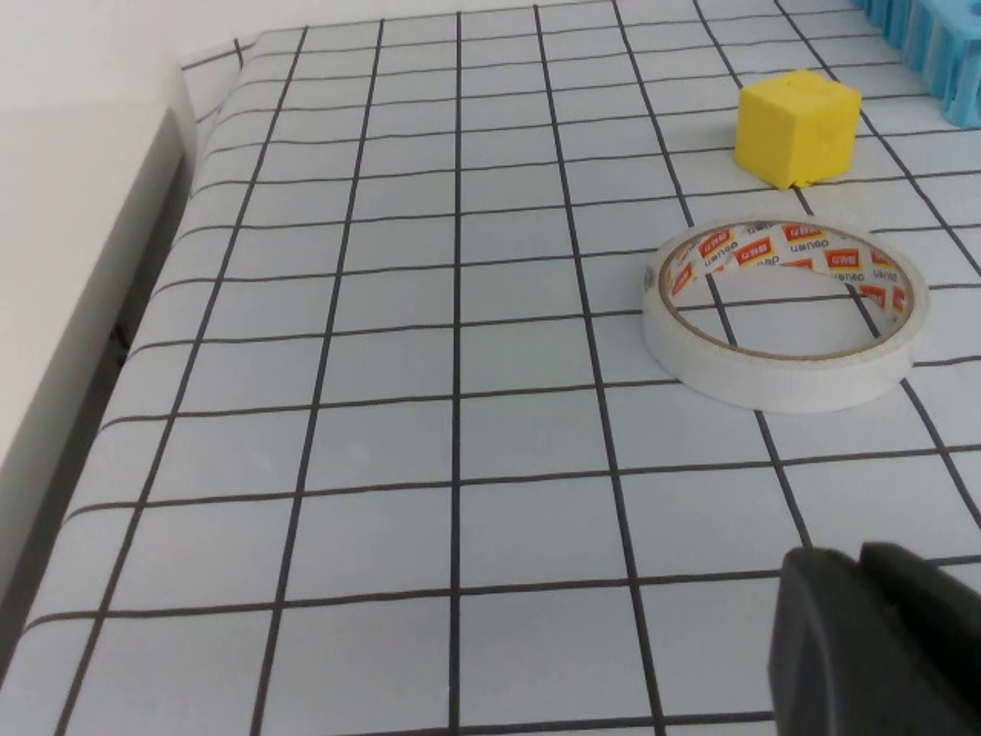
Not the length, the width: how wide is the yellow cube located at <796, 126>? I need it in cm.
Approximately 5.1 cm.

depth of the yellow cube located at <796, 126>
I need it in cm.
Approximately 40.7 cm.

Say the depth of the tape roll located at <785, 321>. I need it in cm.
Approximately 35.5 cm.

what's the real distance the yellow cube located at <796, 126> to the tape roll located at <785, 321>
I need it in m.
Approximately 0.104 m.

